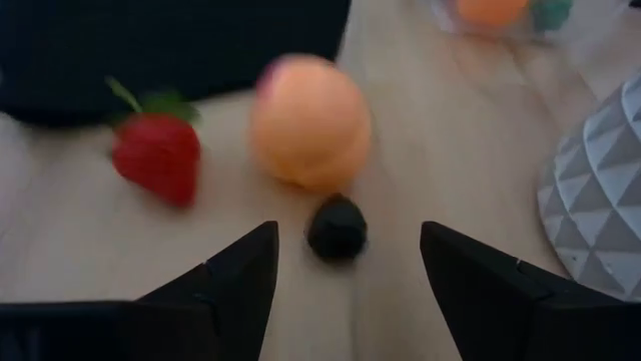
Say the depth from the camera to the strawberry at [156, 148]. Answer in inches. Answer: 4.6 inches
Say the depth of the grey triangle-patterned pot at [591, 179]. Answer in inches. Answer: 4.8 inches
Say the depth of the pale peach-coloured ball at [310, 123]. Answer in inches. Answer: 4.5 inches
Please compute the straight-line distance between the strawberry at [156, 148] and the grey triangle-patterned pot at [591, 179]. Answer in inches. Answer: 6.4 inches
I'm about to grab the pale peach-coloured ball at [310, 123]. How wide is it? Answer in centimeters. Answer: 4.7 centimeters
